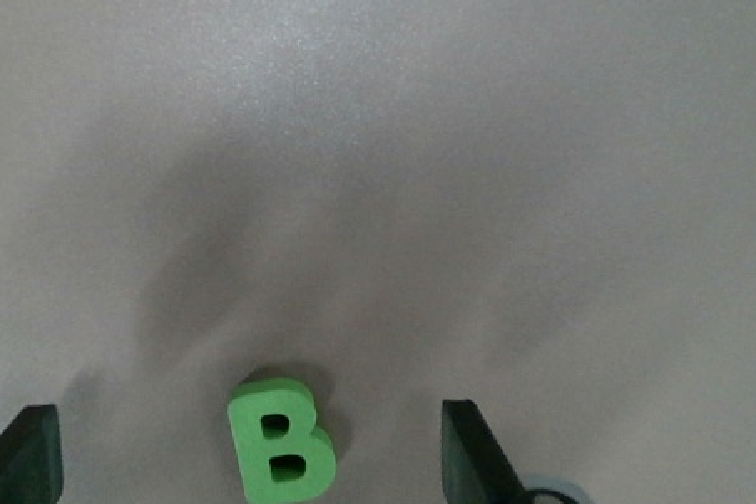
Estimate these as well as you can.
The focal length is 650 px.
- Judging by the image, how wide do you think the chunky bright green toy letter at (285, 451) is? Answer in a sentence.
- The breadth of the chunky bright green toy letter at (285, 451) is about 2.3 cm.
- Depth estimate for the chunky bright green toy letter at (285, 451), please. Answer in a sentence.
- In this image, the depth of the chunky bright green toy letter at (285, 451) is roughly 16.5 cm.
